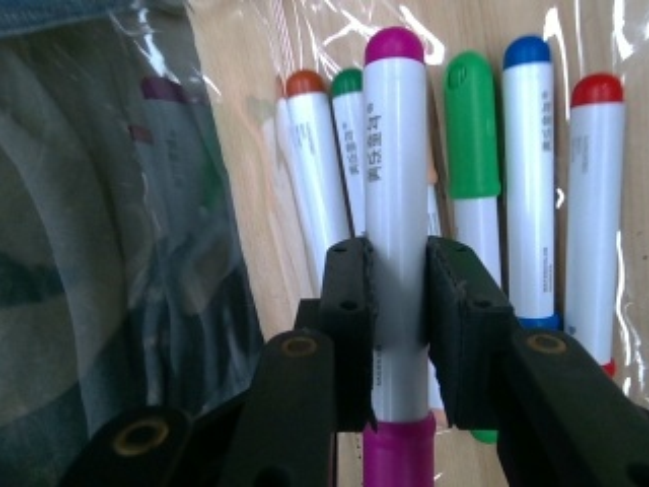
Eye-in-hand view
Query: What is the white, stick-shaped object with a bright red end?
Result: a marker pen
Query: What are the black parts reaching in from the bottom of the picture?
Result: They are the jaws of a gripper.
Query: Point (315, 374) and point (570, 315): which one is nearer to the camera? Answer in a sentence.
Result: Point (315, 374) is closer to the camera.
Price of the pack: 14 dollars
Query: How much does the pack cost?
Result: The pack costs 14 dollars.
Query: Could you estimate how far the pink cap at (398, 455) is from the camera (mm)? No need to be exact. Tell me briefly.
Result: Looks like 94 mm.
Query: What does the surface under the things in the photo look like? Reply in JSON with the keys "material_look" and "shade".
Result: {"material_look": "wood", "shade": "light"}
